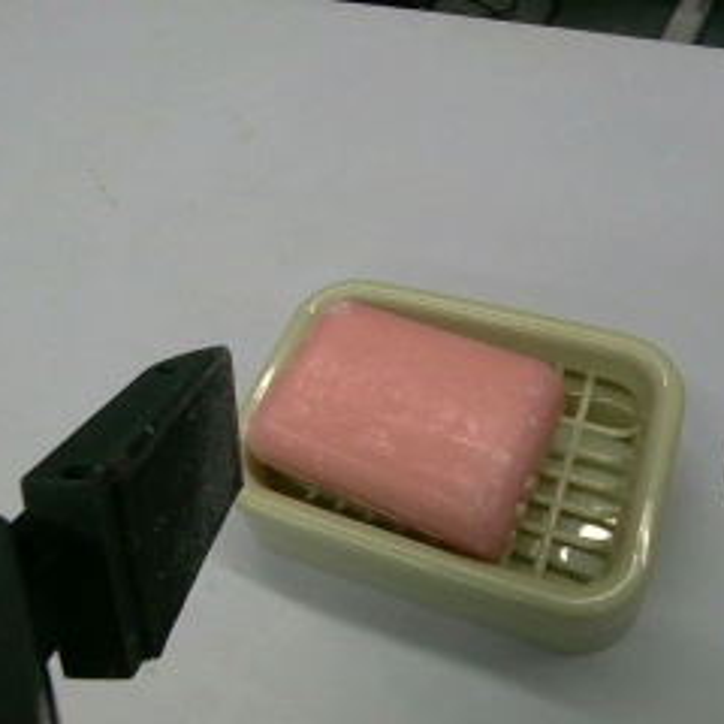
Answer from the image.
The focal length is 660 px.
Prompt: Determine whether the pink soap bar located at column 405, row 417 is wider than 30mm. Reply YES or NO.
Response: YES

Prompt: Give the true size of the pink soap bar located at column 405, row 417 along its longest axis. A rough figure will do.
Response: 74mm

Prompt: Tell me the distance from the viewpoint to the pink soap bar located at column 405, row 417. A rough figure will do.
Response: 171mm

